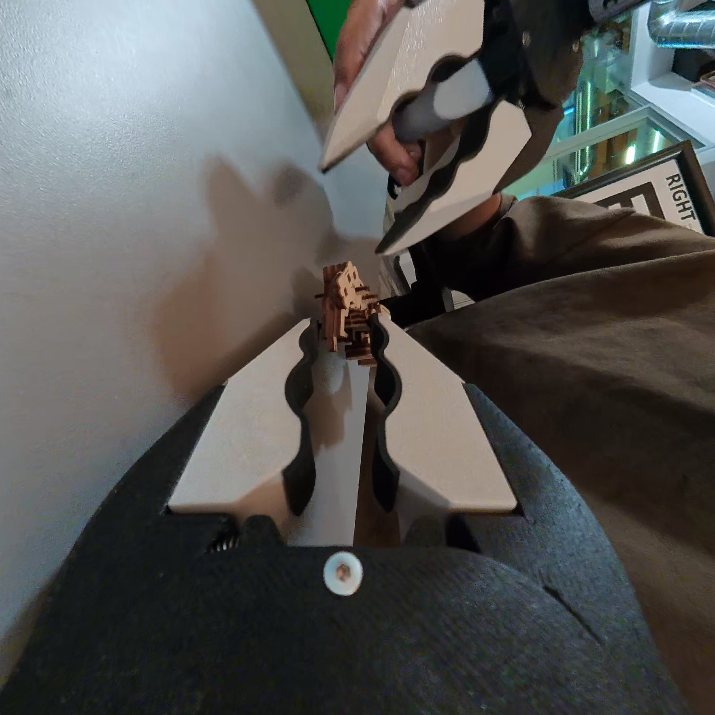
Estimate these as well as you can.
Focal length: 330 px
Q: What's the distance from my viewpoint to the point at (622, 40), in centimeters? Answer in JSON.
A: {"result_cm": 348.6}
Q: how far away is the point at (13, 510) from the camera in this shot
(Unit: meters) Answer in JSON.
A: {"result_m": 0.065}
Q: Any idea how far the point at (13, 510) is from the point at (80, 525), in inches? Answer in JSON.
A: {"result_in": 0.5}
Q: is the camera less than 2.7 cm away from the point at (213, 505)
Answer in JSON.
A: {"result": false}
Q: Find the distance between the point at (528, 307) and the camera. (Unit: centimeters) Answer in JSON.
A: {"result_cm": 31.0}
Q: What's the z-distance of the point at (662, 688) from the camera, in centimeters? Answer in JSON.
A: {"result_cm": 4.4}
